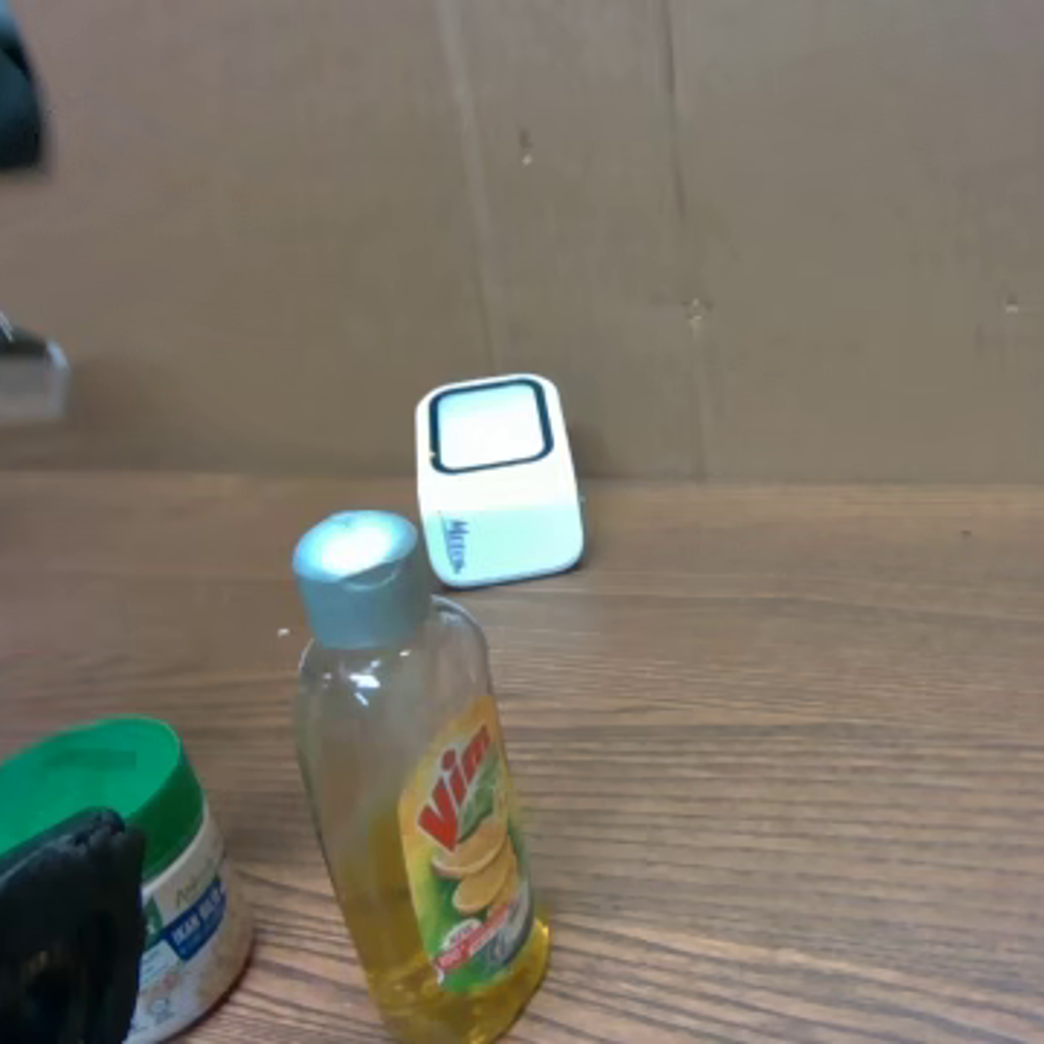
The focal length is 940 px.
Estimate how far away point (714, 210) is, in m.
0.582
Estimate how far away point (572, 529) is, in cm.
54.2
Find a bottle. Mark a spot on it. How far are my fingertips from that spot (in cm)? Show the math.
Where the fingertips would meet: pixel (636, 864), depth ≈ 9.5 cm
Bottle: pixel (404, 767), depth ≈ 23.9 cm
Forward = object depth - fingertip depth = 23.9 - 9.5 = 14.4 cm
Right of the fingertips ≈ -5.9 cm
Down from the fingertips ≈ 2.8 cm
Distance = √(forward² + right² + down²) = √(14.4² + (-5.9)² + 2.8²) = 15.8 cm
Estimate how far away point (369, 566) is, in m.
0.225
